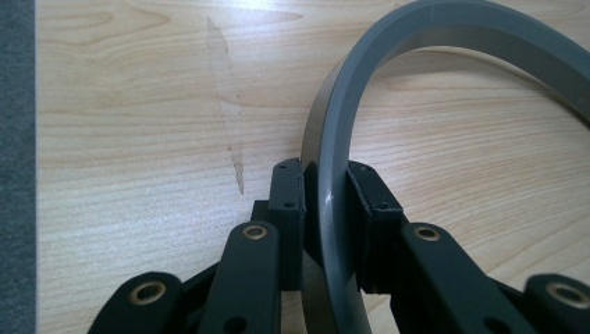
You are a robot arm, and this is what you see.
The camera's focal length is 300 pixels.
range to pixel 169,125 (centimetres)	13
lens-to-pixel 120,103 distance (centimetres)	13
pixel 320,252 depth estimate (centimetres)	8
